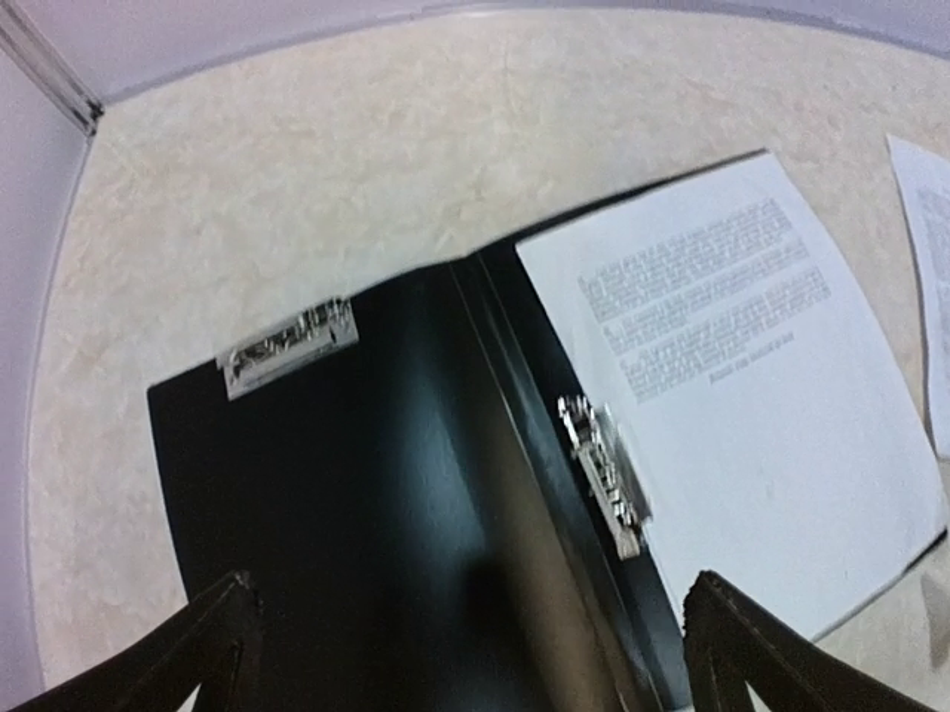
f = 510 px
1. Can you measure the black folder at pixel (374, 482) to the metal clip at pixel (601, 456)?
13.2 centimetres
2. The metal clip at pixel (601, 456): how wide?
2.7 centimetres
